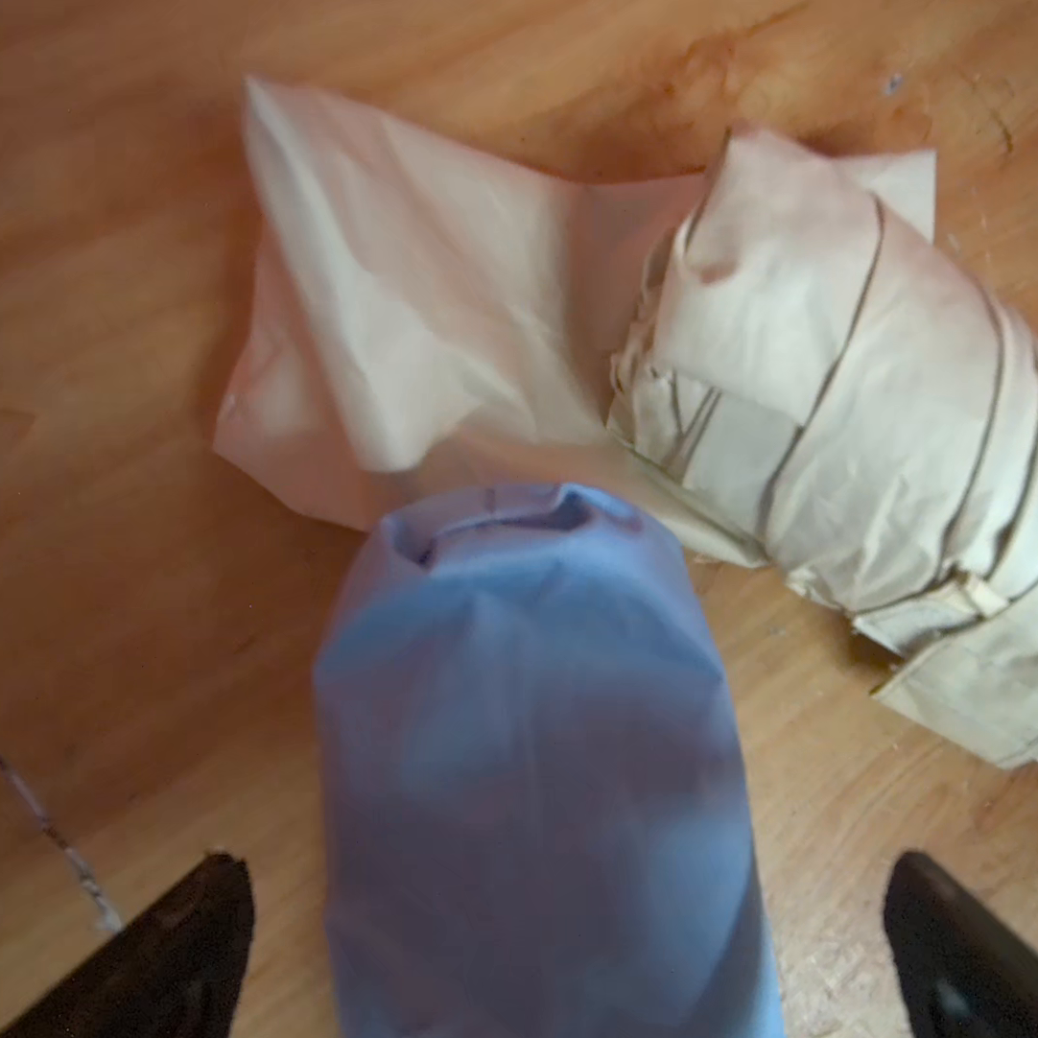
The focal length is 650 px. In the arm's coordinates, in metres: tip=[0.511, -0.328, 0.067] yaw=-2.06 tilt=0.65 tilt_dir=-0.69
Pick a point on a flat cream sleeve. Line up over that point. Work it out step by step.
Flat cream sleeve: pixel (393, 293)
Going straight down, the gripper lands at: (536, 807)
Offset right in the image ≈ -0.027 m
Offset up in the image ≈ 0.078 m
Image right, in the arm's axes = (cos(yaw), sin(yaw)) = (cos(-2.06), sin(-2.06)) = (-0.470, -0.883)
Image up, in the arm's axes = (-sin(yaw), cos(yaw)) = (0.883, -0.470)
Move = offset right * image right + offset up * image up = -0.027 * (-0.470, -0.883) + 0.078 * (0.883, -0.470) = (0.082, -0.013) m
Goal = tip + move = (0.511, -0.328) + (0.082, -0.013) = (0.593, -0.341) m
Length of the move = sqrt(0.082^2 + (-0.013)^2) = 0.083 m
Lined up before moving (within 0.02 m)? 0.083 >= 0.02, so no
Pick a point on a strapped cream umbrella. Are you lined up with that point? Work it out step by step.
Strapped cream umbrella: pixel (981, 563)
Going straight down, the gripper lands at: (536, 807)
Offset right in the image ≈ 0.073 m
Offset up in the image ≈ 0.046 m
Image right, in the arm's axes = (cos(yaw), sin(yaw)) = (cos(-2.06), sin(-2.06)) = (-0.470, -0.883)
Image up, in the arm's axes = (-sin(yaw), cos(yaw)) = (0.883, -0.470)
Move = offset right * image right + offset up * image up = 0.073 * (-0.470, -0.883) + 0.046 * (0.883, -0.470) = (0.006, -0.086) m
Goal = tip + move = (0.511, -0.328) + (0.006, -0.086) = (0.517, -0.414) m
Length of the move = sqrt(0.006^2 + (-0.086)^2) = 0.086 m
Lined up (within 0.02 m)? 0.086 >= 0.02, so no
